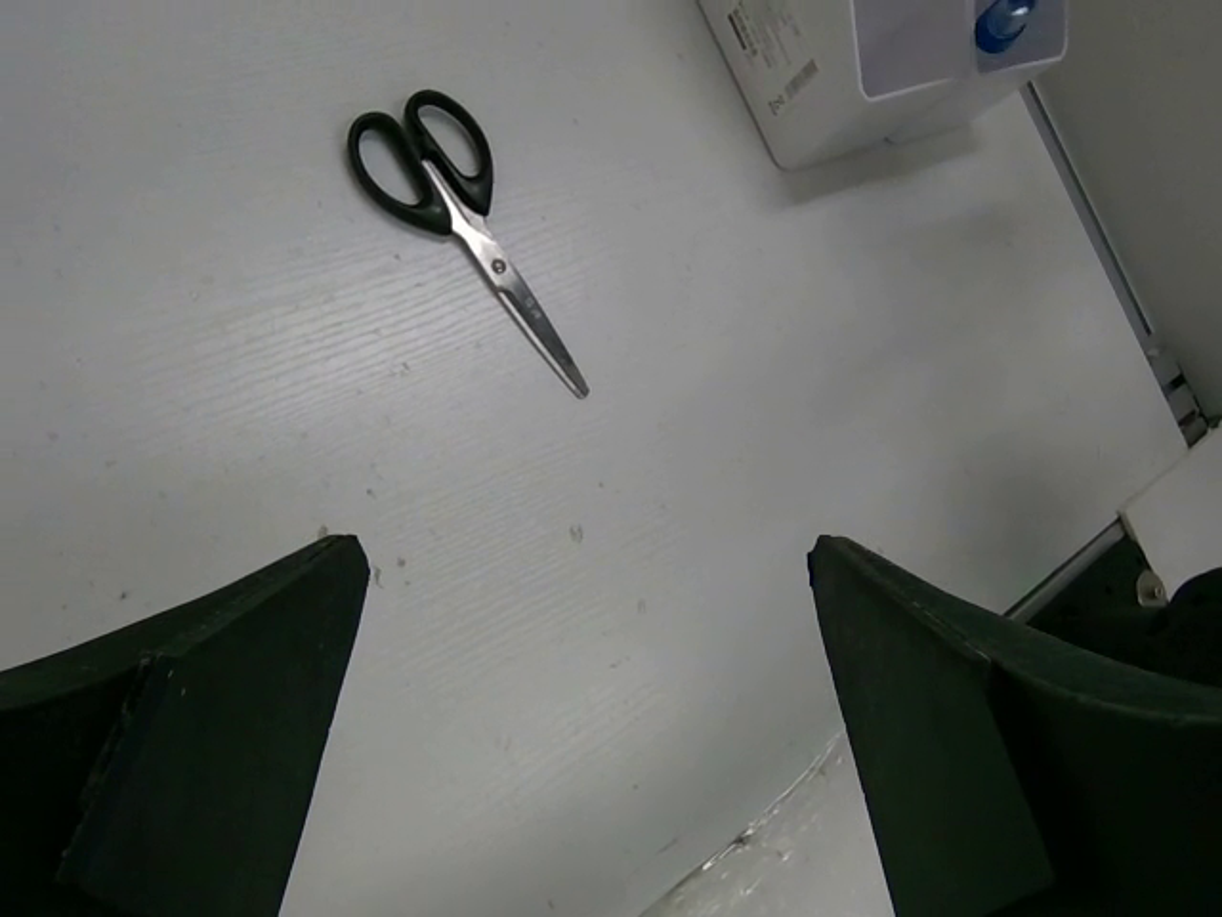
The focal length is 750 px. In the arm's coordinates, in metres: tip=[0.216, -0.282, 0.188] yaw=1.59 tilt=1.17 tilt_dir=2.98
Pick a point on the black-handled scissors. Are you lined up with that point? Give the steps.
Black-handled scissors: at (455, 201)
Where the gripper would land if lowered straight down: (431, 606)
Offset right in the picture ≈ -0.002 m
Offset up in the picture ≈ 0.182 m
Picture right, in the arm's axes = (cos(yaw), sin(yaw)) = (cos(1.59), sin(1.59)) = (-0.019, 1.000)
Picture up, in the arm's axes = (-sin(yaw), cos(yaw)) = (-1.000, -0.019)
Move = offset right × picture right + offset up × picture up = -0.002 × (-0.019, 1.000) + 0.182 × (-1.000, -0.019) = (-0.182, -0.005) m
Target = tip + move = (0.216, -0.282) + (-0.182, -0.005) = (0.034, -0.287) m
Length of the move = √((-0.182)² + (-0.005)²) = 0.182 m
Lined up (within 0.02 m)? 0.182 ≥ 0.02, so no
